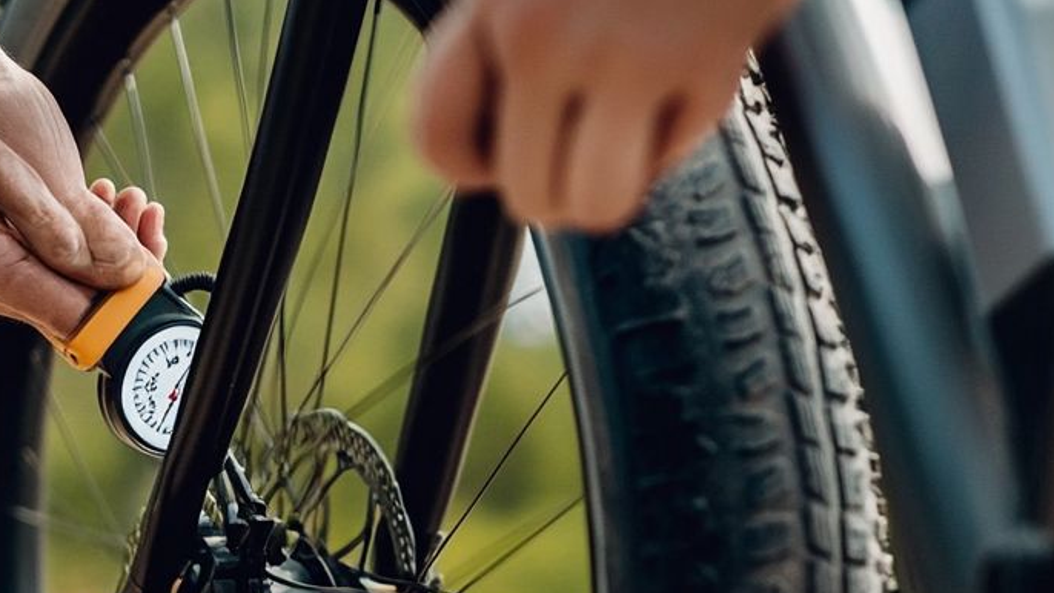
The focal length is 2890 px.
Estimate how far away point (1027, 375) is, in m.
0.837
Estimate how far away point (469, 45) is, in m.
0.729
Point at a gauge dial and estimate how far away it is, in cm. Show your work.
Pixel: (151, 387)
Opposite edges: (129, 443), (178, 323)
Size in the image = sqrt((178 - 129)^2 + (443 - 323)^2) = 130 px
True size: about 5.2 cm
Depth = focal length * true size / size in the image = 2890 * 5.2 / 130 = 115.6 cm
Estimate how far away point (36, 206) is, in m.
1.138
